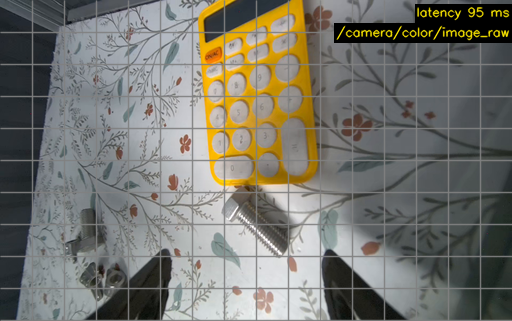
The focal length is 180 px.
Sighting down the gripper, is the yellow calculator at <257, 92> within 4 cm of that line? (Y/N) N
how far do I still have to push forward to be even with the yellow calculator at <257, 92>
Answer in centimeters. About 7.5 cm, forward only.
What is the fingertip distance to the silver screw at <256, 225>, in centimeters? The silver screw at <256, 225> is 3.5 cm away.
